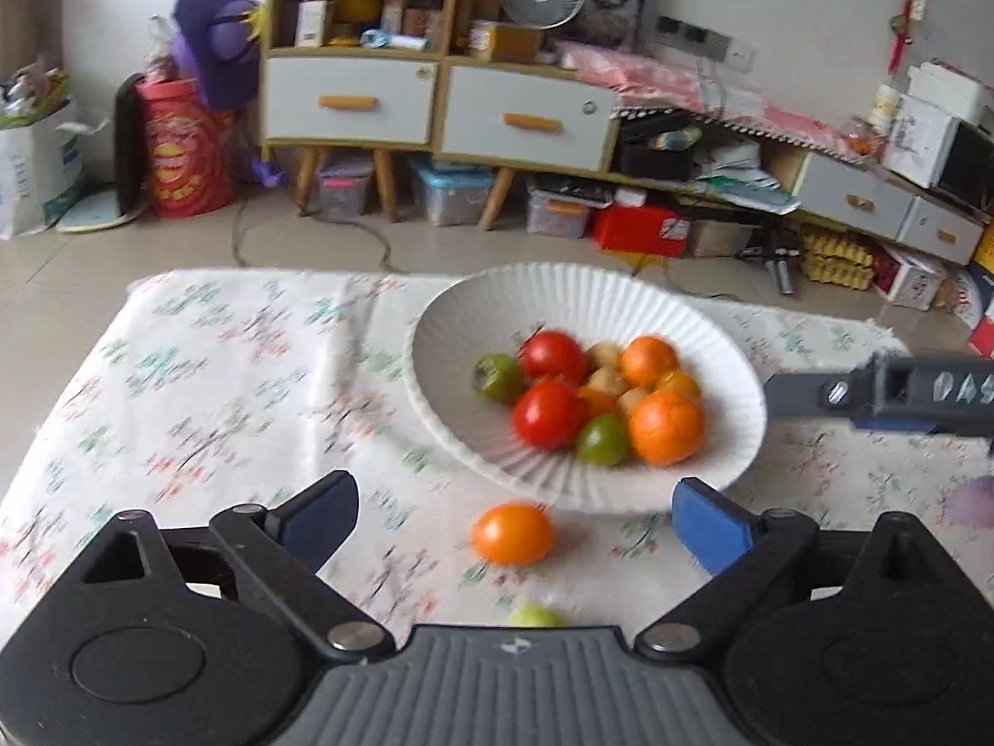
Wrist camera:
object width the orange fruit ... 1.5 in
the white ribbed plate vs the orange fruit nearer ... the orange fruit
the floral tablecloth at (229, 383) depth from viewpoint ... 11.8 in
